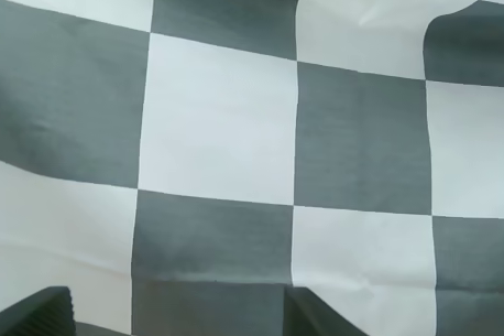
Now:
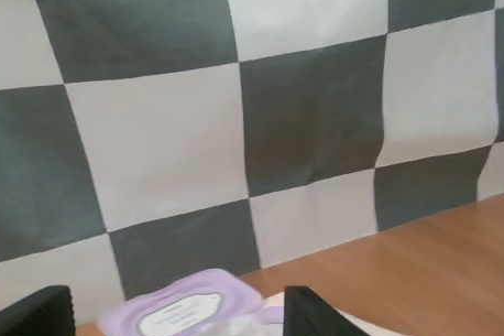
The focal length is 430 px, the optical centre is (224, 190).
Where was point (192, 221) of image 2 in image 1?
out of view
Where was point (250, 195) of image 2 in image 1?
out of view
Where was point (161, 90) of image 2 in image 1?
out of view
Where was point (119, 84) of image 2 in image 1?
out of view
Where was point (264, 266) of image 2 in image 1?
out of view
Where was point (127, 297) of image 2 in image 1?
out of view
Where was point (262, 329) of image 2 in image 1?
out of view
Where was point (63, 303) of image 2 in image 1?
on the gripper
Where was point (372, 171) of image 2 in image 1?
out of view
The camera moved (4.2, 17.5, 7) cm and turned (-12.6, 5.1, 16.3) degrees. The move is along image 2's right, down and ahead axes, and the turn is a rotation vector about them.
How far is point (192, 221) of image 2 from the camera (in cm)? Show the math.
Same point in image 1: out of view, so can't triangulate
Depth ≈ 45.6 cm
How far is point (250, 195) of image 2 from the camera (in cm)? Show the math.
Same point in image 1: out of view, so can't triangulate
Depth ≈ 46.4 cm
